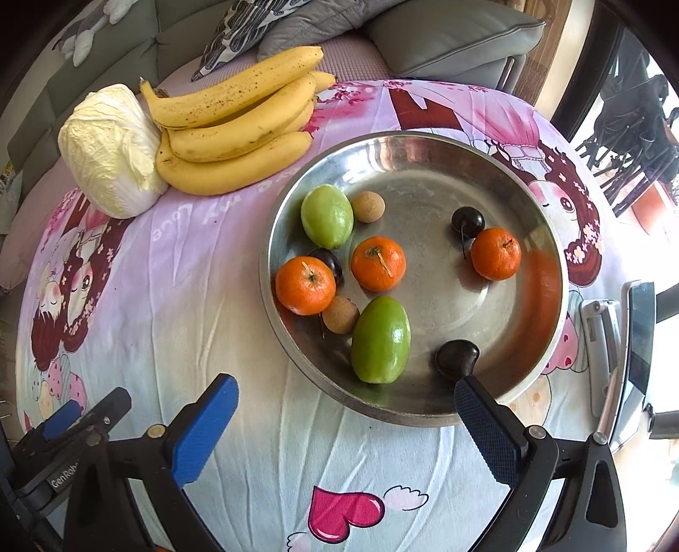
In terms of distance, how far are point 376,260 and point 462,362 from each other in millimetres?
85

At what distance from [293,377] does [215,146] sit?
210 mm

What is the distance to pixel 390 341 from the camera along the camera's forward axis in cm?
14.9

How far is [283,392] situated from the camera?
0.168 meters

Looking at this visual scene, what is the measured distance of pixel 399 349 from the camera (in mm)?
150

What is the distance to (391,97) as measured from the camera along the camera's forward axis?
0.267 meters

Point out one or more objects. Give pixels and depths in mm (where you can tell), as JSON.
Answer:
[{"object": "metal bowl", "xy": [547, 306], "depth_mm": 153}, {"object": "cartoon cloth", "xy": [203, 297], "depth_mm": 196}, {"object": "cabbage", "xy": [108, 153]}]

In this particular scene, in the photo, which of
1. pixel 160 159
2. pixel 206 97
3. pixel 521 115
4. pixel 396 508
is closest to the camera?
pixel 396 508

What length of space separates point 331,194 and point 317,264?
0.196 ft

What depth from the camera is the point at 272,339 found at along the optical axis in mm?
181

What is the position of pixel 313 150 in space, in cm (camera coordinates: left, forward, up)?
(3.2, 23.9, 15.5)

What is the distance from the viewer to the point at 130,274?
0.685 ft

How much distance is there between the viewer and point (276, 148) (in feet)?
0.714

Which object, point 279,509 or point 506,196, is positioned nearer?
point 279,509

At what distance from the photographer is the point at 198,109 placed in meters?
0.161

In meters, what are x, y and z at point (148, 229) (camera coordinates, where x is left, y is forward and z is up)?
(0.219, 0.224, 0.078)

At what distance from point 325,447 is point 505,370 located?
0.437 ft

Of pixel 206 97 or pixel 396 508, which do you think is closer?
pixel 396 508
